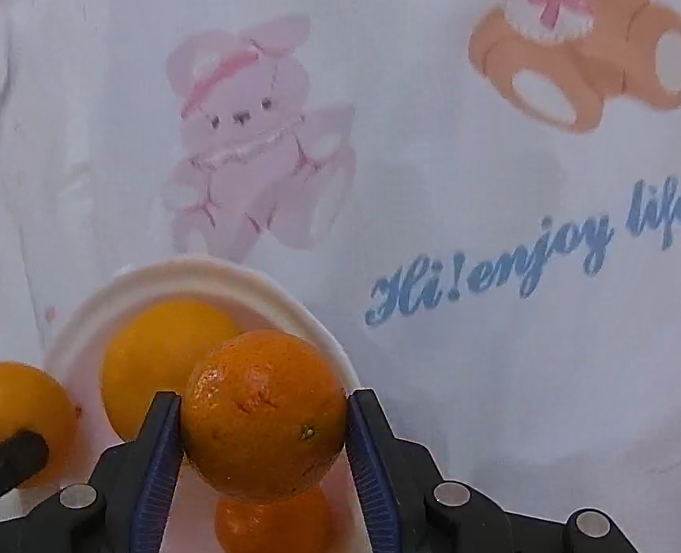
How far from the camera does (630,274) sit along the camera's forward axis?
0.472 feet

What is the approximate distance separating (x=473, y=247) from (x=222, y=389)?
103 millimetres

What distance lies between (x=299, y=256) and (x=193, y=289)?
0.047 metres

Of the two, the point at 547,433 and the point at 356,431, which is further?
the point at 547,433

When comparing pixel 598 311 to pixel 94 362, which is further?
pixel 94 362

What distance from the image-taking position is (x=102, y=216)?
9.77 inches

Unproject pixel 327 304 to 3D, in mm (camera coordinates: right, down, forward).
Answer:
(-5, 11, 189)

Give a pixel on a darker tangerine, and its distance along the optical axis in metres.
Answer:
[265,416], 0.104 metres

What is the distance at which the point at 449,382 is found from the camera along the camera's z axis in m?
0.161

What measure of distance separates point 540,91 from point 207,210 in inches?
6.24

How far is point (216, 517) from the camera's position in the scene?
0.160m

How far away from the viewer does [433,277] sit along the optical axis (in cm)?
17.3

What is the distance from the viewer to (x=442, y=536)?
73 mm

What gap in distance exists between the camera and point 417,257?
177 millimetres

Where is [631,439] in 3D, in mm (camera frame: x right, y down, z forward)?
(95, 50, 130)

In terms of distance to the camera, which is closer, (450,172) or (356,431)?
(356,431)

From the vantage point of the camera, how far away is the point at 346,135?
0.661 feet

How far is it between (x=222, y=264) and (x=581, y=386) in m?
0.142
